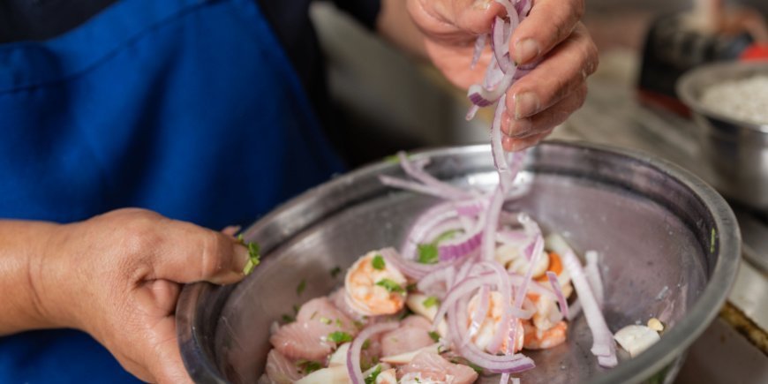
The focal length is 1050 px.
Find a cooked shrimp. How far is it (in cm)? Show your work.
Position in the image: (374, 286)
Edge pixels: (353, 264), (397, 310)
Span in pixels = √((397 - 353)² + (310 - 264)²) = 64 px
True span ≈ 3.7 cm
Depth = focal length × true span / span in pixels = 1050 × 3.7 / 64 = 60.7 cm
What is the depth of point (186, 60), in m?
0.75
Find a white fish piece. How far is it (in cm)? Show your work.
Position in the image: (410, 355)
Edge pixels: (380, 360), (439, 347)
Span in pixels = √((439 - 380)² + (360 - 347)²) = 60 px
True span ≈ 3.4 cm
Depth = focal length × true span / span in pixels = 1050 × 3.4 / 60 = 59.5 cm
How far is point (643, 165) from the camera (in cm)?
60.5
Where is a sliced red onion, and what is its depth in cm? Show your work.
Position in the image: (591, 312)
Edge pixels: (568, 250), (612, 365)
Span in pixels = √((612 - 568)² + (365 - 250)²) = 123 px
True span ≈ 7.0 cm
Depth = focal length × true span / span in pixels = 1050 × 7.0 / 123 = 59.8 cm
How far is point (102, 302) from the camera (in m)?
0.56
